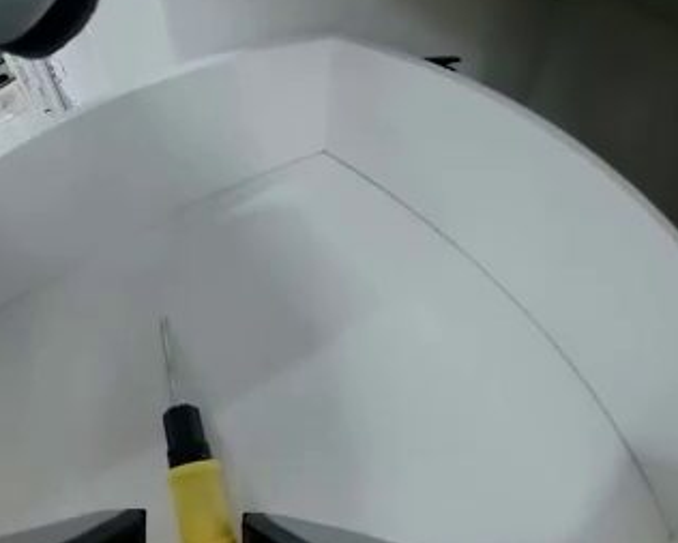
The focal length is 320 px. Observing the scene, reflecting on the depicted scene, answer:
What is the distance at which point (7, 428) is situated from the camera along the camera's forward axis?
0.089 meters

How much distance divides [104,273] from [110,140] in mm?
76

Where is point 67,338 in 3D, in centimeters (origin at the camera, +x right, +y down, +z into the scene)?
(-14.0, 2.9, 12.7)

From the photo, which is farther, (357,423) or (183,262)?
(183,262)

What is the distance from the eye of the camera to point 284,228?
7.60 inches

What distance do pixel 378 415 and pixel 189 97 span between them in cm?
18.0

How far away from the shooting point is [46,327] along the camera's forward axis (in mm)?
128

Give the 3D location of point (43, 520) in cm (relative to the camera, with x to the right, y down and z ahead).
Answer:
(-11.9, 10.6, 7.1)

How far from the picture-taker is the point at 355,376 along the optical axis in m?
0.145

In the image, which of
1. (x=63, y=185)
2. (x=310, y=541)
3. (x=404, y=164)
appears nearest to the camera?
(x=310, y=541)

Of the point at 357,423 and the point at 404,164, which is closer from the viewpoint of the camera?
the point at 357,423

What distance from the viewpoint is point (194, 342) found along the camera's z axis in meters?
0.141

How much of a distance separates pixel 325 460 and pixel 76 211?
17.9 cm

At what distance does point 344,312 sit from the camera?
0.538ft

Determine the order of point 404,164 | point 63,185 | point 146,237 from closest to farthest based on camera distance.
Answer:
point 63,185
point 146,237
point 404,164

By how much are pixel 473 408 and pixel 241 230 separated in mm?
150

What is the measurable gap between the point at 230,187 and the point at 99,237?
9.0cm

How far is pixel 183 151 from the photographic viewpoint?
0.171 metres

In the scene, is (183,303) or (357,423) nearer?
(357,423)

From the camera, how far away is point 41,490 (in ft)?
0.258

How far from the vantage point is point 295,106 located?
20.8cm

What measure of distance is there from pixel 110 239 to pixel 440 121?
0.190 metres

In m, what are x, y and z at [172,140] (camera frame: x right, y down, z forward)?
(-0.083, -0.077, 0.163)
